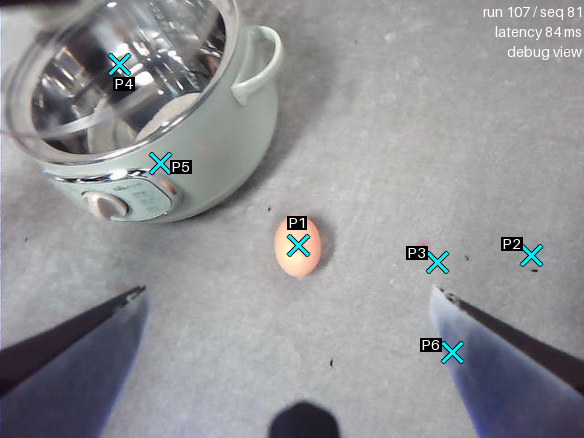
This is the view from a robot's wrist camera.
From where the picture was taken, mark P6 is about 12 centimeters away.
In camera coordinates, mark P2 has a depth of 35 centimeters.
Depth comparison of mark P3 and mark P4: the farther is mark P4.
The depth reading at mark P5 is 35 centimeters.
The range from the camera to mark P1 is 37 centimeters.
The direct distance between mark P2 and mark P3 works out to 8 centimeters.
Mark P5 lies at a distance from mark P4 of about 18 centimeters.
